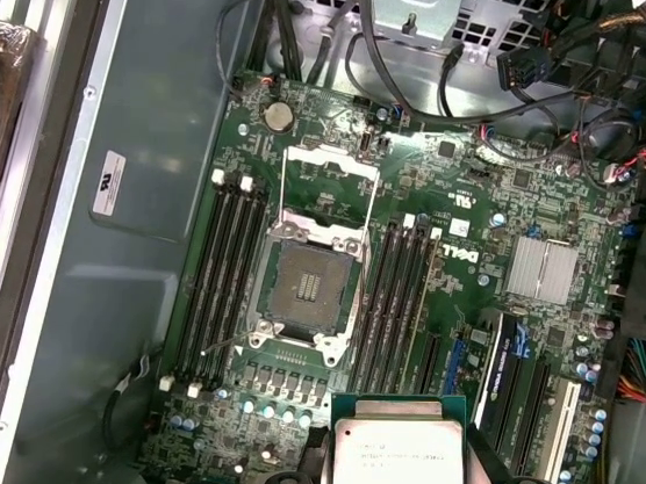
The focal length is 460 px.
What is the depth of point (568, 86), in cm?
28.9
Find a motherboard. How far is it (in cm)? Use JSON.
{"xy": [373, 254], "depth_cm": 33.1}
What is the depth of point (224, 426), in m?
0.329
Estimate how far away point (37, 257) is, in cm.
18.0
